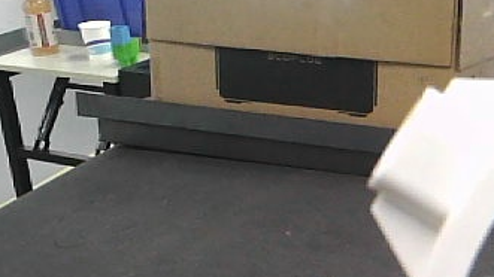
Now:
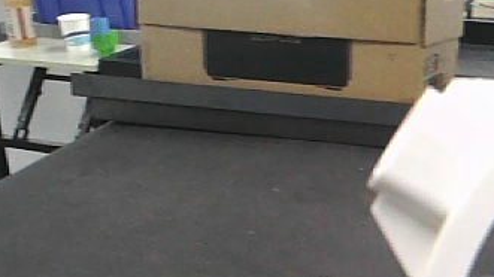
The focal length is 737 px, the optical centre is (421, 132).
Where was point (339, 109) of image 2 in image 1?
[364, 138]
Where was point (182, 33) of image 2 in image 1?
[193, 51]
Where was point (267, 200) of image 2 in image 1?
[279, 245]
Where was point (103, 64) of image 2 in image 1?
[123, 76]
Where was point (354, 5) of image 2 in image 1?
[381, 22]
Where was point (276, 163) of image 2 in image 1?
[292, 198]
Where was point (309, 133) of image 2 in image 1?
[330, 163]
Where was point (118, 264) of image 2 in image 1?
out of view
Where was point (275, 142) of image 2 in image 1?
[293, 172]
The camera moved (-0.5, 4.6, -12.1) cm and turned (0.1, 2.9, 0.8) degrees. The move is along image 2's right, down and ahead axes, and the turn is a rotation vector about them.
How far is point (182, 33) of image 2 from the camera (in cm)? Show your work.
Same point in image 1: (193, 51)
Lens distortion: small
Without the rotation = (193, 51) rotated by (-0.1, -2.9, -0.8) degrees = (150, 54)
Disparity in x = 150 − 182 = -32 px
Pixels from centre = 150 − 421 = -271 px
Depth = (focal length × move right − pixels from centre × move ahead) ÷ disparity = (737 × (-0.5) − (-271) × (-12.1)) ÷ (-32) = (-368.5 − 3279.1) ÷ (-32) = -3647.6 ÷ (-32) = 114.0 cm
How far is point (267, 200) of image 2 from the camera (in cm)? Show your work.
Same point in image 1: (279, 245)
Lens distortion: small
Without the rotation = (279, 245) rotated by (-0.1, -2.9, -0.8) degrees = (241, 250)
Disparity in y = 250 − 200 = 50 px
Pixels from centre = 250 − 132 = 118 px
Depth = (focal length × move down − pixels from centre × move ahead) ÷ disparity = (737 × 4.6 − 118 × (-12.1)) ÷ 50 = (3390.2 − (-1427.8)) ÷ 50 = 4818 ÷ 50 = 96.4 cm
